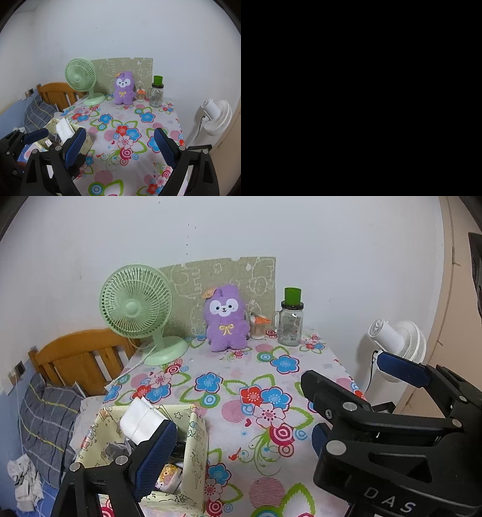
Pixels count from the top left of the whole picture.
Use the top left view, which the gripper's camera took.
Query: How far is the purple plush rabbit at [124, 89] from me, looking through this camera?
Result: about 56.9cm
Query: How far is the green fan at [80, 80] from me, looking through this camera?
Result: about 48.8cm
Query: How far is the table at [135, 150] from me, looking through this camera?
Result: about 30.8cm
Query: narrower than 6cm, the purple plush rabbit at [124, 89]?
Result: nope
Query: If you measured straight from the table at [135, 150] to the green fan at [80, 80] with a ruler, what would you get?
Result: about 45.6cm
